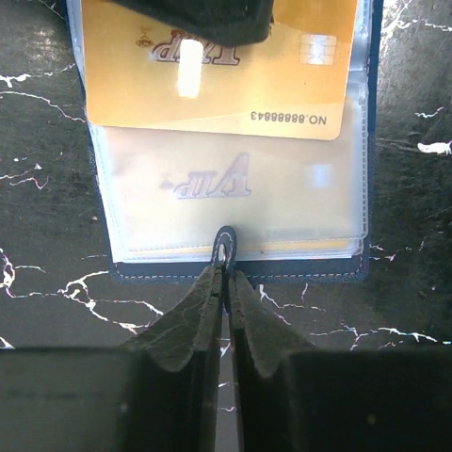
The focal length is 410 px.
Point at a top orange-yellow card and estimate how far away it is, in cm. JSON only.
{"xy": [169, 82], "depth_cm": 13.3}
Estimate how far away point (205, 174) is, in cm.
14.6
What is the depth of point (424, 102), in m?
0.141
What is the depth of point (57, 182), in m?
0.162
